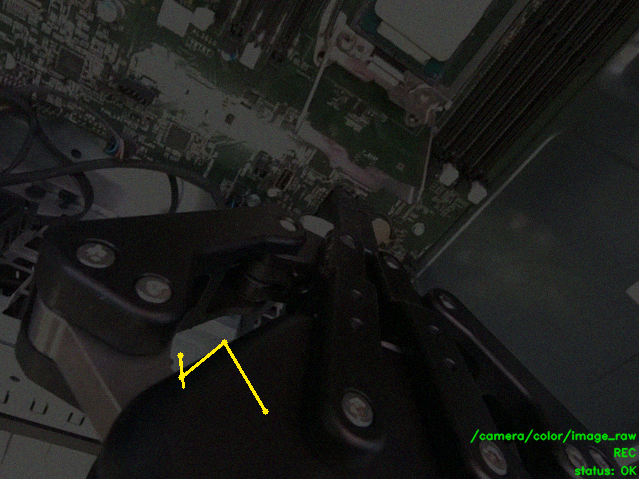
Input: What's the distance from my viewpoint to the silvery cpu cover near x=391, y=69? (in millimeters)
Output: 189 mm
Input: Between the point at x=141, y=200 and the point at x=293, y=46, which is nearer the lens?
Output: the point at x=293, y=46
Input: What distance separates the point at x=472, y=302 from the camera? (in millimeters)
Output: 205 mm
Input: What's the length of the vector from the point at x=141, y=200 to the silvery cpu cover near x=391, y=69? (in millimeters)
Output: 165 mm
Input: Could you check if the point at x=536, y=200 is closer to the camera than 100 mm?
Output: no
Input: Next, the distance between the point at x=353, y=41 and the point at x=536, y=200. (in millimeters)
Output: 117 mm
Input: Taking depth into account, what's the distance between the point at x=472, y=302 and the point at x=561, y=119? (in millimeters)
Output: 105 mm
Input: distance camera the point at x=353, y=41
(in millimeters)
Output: 181 mm
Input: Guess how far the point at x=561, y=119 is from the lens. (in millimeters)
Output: 205 mm
